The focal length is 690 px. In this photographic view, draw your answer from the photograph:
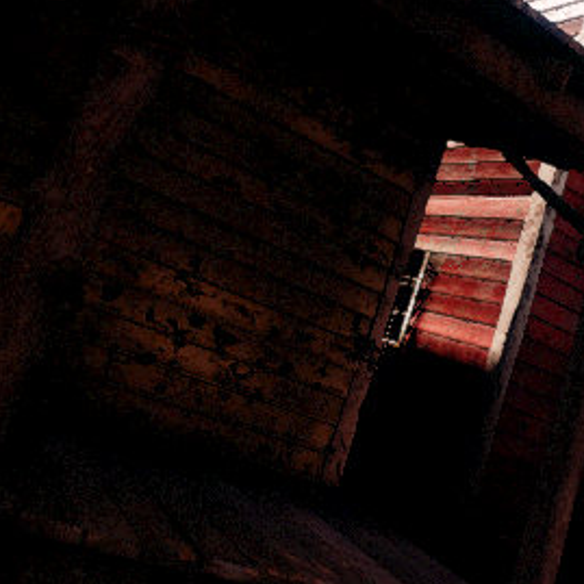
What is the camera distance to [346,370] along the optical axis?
5674mm

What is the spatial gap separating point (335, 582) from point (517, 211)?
4.61 m

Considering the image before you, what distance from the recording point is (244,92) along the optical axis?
4.92 metres

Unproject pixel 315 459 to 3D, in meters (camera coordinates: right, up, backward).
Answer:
(0.16, -1.21, -5.63)

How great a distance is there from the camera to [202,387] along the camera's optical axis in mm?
5085

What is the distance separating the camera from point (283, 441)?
5468 mm

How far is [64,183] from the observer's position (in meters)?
2.66

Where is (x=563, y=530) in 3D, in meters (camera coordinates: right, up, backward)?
(1.47, -1.25, -4.21)

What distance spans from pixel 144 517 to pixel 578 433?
2.46 m

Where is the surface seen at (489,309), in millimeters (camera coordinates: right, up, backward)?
(1876, -114, -6918)

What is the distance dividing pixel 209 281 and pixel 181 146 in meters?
0.97

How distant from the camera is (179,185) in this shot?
4777 mm

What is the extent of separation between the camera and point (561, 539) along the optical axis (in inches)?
166

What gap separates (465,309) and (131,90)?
16.9 ft

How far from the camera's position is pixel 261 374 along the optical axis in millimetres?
5304

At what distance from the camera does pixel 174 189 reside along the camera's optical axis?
187 inches

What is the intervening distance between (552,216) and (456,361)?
5.47 feet
